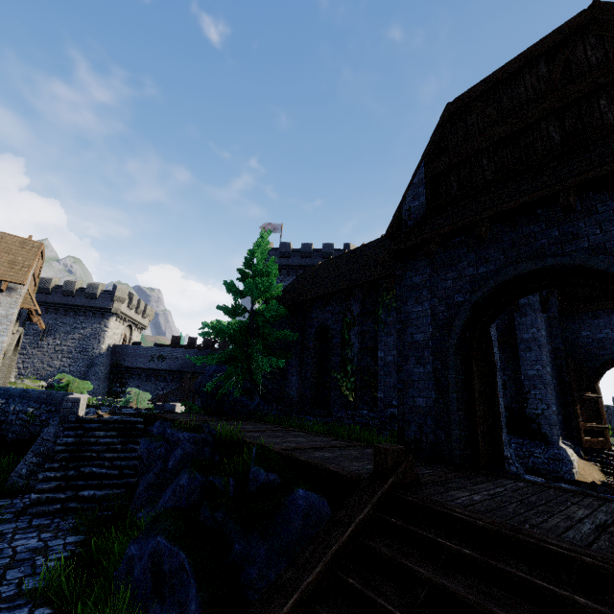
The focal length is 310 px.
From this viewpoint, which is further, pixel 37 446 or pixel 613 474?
pixel 613 474

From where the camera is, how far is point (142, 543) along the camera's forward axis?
14.7 ft

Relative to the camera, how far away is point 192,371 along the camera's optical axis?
35781mm

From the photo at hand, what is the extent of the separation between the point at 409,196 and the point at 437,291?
3.04m

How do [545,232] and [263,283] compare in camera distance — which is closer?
[545,232]

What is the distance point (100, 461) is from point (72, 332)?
33447mm

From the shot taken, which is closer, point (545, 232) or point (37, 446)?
point (545, 232)

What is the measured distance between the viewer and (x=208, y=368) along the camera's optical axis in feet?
54.4

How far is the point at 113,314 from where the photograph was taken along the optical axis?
36.5m

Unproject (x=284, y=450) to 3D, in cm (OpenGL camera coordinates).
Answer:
(-49, -309, -661)

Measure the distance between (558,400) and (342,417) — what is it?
9.62m

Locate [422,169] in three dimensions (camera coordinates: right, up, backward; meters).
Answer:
(3.19, 3.80, -8.47)

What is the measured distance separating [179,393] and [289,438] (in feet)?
103

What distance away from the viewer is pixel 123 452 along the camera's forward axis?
32.0 ft

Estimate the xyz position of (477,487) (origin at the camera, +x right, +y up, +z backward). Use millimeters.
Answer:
(2613, -2775, -4711)

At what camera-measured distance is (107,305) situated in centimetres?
3603

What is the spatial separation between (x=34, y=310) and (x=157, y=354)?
19266mm

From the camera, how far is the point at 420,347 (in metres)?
7.28

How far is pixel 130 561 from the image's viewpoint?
14.5 feet

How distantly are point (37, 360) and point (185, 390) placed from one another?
1726cm

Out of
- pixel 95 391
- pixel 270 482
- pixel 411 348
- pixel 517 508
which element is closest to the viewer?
pixel 517 508

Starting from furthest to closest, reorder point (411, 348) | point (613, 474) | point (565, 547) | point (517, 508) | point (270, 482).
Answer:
point (613, 474) > point (411, 348) > point (270, 482) > point (517, 508) > point (565, 547)

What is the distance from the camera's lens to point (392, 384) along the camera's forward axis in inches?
431
